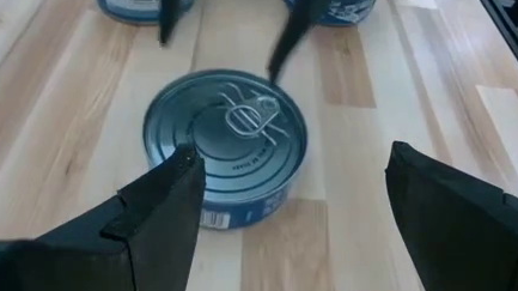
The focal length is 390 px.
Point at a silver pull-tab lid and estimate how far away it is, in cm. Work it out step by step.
Location: (232, 122)
Endpoints: (194, 72), (262, 218)
Span in the image = sqrt((262 - 194)**2 + (218 - 72)**2) = 161 px
Real span ~ 8.6 cm
Depth = focal length * real span / span in the image = 390 * 8.6 / 161 = 20.8 cm
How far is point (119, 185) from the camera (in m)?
0.207
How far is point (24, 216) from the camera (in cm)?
18.9
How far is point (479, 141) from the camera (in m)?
0.264
